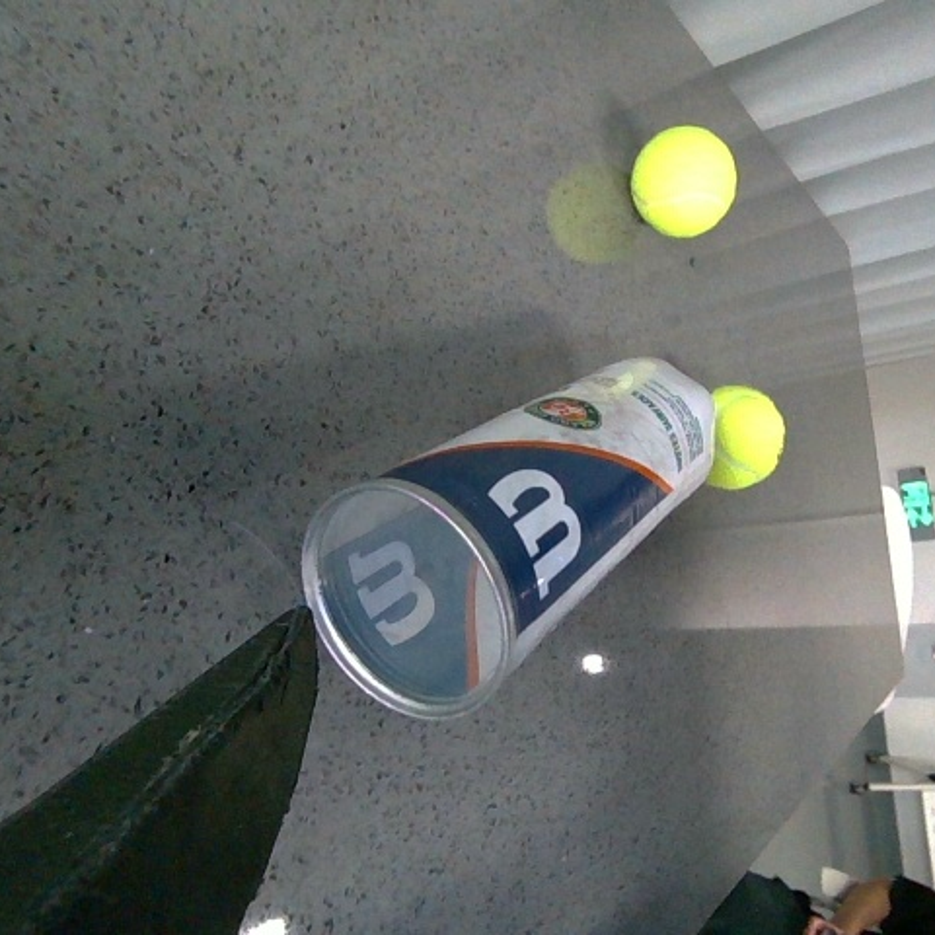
Tell me the gap between the fingertips and the can at <501, 554>. Use cm. Use a full sentence.

From the end effector fingertips to the can at <501, 554> it is 9.2 cm.

